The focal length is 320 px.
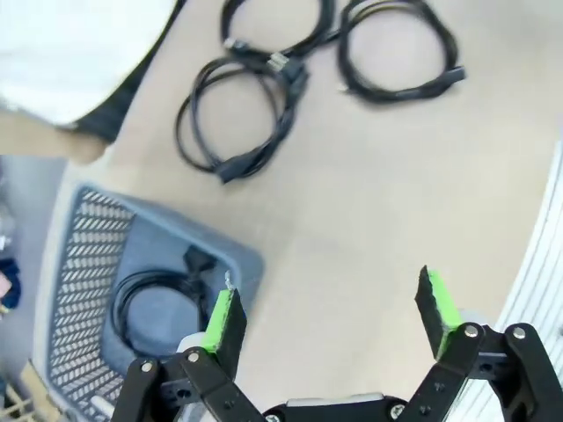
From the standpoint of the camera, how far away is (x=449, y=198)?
346 millimetres

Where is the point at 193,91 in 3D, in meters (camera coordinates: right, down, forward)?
(-0.119, -0.167, 0.396)

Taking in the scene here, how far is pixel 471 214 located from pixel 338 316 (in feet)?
0.674

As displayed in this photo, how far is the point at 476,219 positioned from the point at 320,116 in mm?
230

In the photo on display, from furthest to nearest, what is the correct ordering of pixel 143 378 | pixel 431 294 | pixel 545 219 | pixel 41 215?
1. pixel 41 215
2. pixel 545 219
3. pixel 431 294
4. pixel 143 378

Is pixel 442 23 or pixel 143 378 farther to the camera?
pixel 442 23

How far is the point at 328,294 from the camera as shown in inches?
14.63

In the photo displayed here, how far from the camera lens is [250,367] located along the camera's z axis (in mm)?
387

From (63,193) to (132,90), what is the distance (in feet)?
4.993

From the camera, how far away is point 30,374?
5.397 ft

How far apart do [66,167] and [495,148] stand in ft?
6.458

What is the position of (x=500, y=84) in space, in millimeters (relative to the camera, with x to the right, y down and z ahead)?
(291, -175, 329)

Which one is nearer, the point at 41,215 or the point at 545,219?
the point at 545,219

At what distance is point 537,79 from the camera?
316mm

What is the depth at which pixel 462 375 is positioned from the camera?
70mm

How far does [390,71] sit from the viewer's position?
14.20 inches

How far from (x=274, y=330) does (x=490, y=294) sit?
0.278 m

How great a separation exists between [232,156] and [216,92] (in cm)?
9.6

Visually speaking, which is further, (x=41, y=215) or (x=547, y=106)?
(x=41, y=215)

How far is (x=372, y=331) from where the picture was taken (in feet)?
1.179

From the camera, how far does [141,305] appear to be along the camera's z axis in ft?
1.376

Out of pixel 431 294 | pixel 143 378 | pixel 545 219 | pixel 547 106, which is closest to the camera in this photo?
pixel 143 378

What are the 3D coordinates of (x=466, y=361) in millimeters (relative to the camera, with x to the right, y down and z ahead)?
(53, 42, 75)
